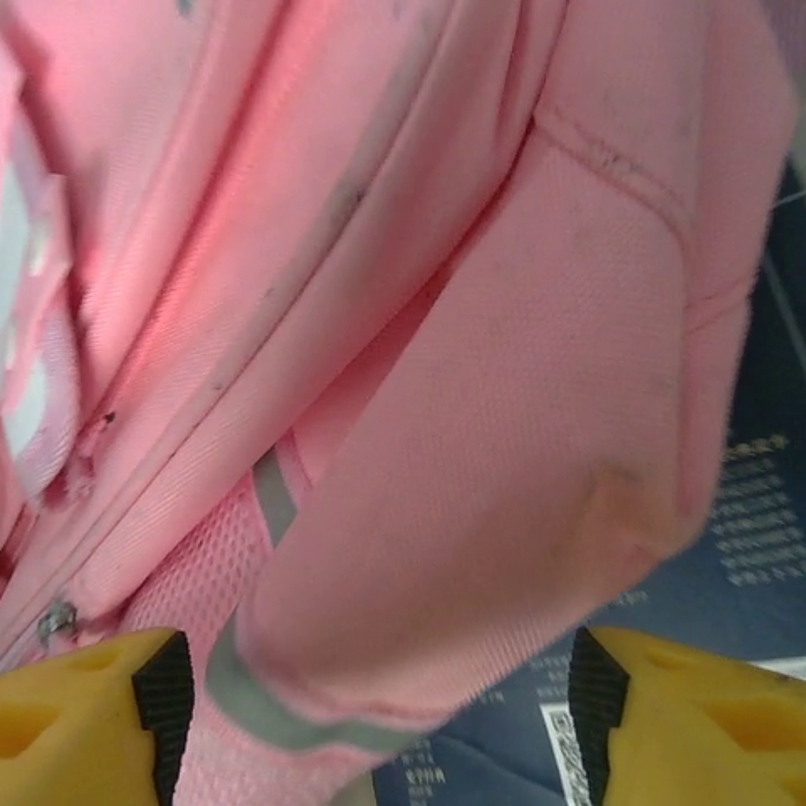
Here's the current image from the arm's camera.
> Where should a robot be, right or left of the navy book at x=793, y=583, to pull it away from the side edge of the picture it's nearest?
left
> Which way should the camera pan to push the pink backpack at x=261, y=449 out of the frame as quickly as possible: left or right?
right
